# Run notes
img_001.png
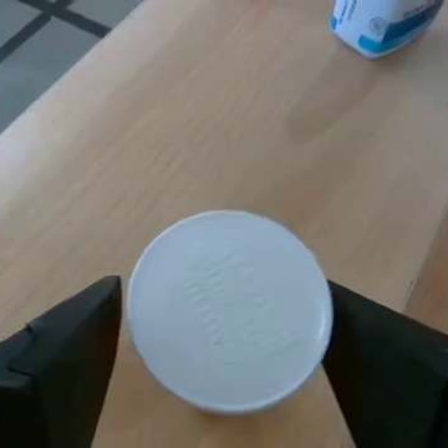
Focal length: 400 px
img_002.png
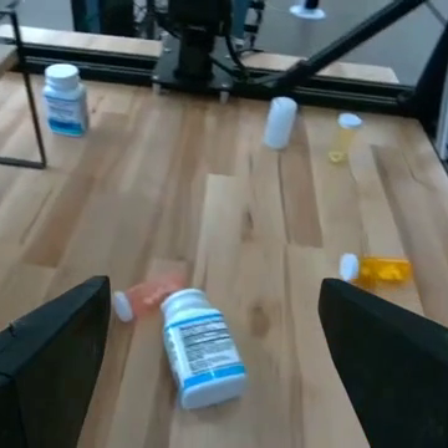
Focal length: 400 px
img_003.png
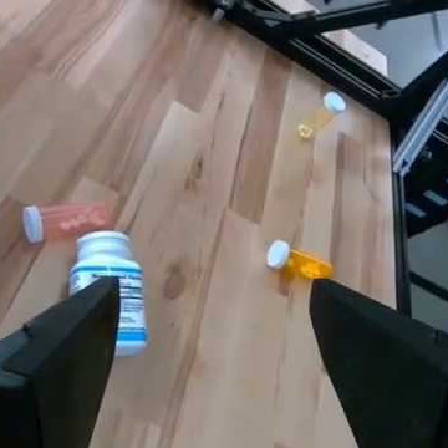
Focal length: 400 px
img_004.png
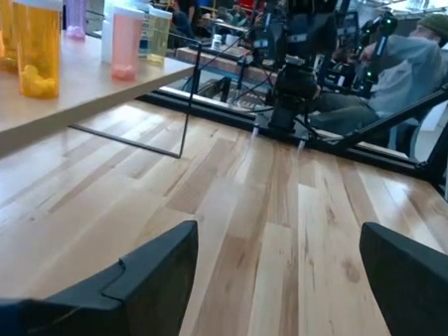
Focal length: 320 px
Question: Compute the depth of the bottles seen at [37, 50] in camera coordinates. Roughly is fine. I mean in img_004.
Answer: approximately 20 centimeters

